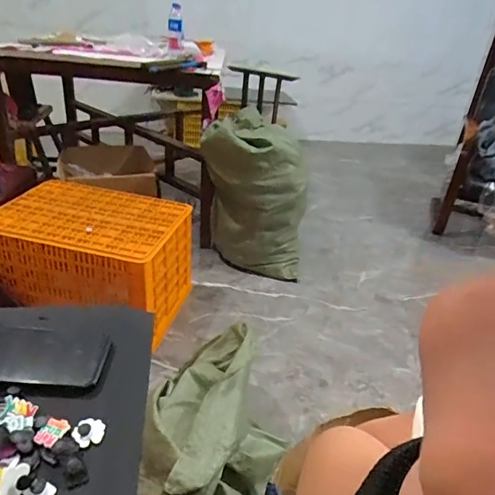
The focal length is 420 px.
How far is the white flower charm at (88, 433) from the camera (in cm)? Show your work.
Edges: (70, 433), (105, 433)
Physical size ≈ 3.2 cm
Size in the image = 105 - 70 = 35 px
Distance from the camera = focal length * physical size / size in the image = 420 * 3.2 / 35 = 38.4 cm
